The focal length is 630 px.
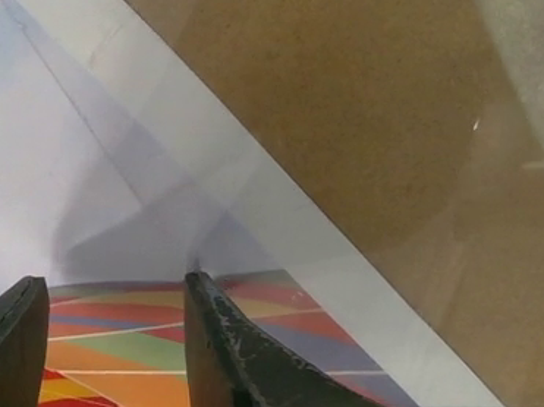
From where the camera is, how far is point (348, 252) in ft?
0.49

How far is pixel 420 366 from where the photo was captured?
165mm

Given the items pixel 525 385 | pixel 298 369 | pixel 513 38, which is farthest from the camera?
pixel 525 385

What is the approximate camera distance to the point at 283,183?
140 millimetres

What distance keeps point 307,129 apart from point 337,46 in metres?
0.02

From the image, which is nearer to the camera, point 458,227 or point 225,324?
point 225,324

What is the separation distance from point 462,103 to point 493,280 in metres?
0.04

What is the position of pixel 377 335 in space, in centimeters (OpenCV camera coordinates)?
(2.4, 3.2, 16.0)

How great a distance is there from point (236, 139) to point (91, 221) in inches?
1.65

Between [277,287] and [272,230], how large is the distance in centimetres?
1.6

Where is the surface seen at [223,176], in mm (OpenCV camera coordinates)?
(-11, -6, 140)

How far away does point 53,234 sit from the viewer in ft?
0.49

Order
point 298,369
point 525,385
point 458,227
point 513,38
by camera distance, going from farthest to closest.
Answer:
1. point 525,385
2. point 458,227
3. point 513,38
4. point 298,369

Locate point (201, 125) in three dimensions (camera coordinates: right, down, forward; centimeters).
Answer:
(-1.5, -1.7, 13.4)

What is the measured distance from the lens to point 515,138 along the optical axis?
0.13 metres

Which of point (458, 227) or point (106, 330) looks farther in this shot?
point (106, 330)

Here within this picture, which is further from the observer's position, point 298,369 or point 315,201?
point 315,201

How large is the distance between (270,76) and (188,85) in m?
0.02

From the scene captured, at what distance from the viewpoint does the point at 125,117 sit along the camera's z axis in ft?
0.44

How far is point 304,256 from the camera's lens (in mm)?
150

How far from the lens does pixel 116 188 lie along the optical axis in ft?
0.47

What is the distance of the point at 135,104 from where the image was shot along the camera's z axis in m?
0.13
